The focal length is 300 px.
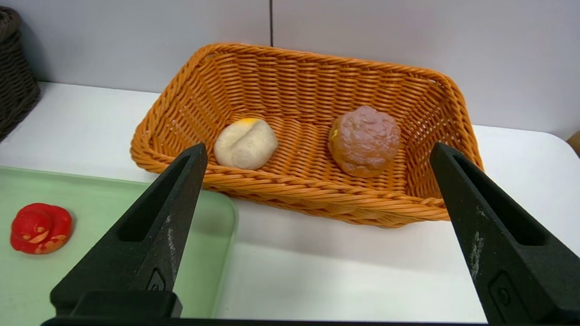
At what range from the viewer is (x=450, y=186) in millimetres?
107

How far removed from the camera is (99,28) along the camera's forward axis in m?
0.364

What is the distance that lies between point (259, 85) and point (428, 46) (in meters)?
0.202

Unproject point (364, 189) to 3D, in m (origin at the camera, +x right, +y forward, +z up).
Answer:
(0.055, 0.226, -0.018)

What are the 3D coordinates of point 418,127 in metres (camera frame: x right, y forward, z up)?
(0.145, 0.339, 0.046)

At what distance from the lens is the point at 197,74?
1.074ft

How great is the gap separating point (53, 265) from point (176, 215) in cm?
26.3

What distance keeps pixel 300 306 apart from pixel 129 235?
20.7 centimetres

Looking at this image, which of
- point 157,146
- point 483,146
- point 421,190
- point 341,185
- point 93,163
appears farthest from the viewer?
point 483,146

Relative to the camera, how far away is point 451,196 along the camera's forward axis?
106mm

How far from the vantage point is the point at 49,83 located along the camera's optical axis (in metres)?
0.438

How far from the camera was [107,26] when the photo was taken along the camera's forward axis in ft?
1.183

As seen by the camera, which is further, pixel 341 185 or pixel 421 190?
pixel 421 190

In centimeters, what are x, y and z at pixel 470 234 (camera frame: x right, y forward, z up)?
(5.7, 9.3, -2.2)

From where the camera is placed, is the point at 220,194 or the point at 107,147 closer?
the point at 220,194

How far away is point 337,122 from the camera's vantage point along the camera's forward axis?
318 millimetres

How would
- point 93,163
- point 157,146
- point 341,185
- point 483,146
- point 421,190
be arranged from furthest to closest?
point 483,146 > point 93,163 > point 421,190 > point 157,146 > point 341,185

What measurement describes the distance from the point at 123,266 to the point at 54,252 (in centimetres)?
28.0

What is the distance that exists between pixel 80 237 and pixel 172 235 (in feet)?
0.866

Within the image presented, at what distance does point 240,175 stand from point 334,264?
0.427 ft

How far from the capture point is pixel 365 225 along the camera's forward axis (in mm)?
313

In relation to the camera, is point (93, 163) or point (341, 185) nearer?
point (341, 185)

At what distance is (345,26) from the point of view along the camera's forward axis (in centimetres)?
32.7
